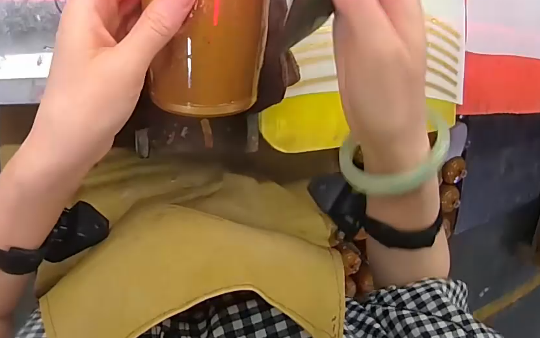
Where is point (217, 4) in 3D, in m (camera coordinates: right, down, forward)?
(-0.028, -0.092, 0.210)

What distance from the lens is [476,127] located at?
48.80 inches

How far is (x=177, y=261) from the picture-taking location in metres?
0.212

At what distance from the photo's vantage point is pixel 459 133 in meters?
0.987

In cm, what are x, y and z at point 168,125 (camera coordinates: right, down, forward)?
(-8.5, -3.6, 32.8)

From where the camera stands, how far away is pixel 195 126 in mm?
337

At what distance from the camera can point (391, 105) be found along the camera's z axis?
198 millimetres

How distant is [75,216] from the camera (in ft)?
0.943

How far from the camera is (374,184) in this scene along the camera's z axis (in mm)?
244

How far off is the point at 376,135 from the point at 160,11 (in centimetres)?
13.3

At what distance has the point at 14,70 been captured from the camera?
28.7 cm

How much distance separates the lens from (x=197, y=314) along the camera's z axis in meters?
0.251

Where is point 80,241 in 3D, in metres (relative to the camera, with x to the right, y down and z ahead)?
(-0.144, 0.063, 0.289)
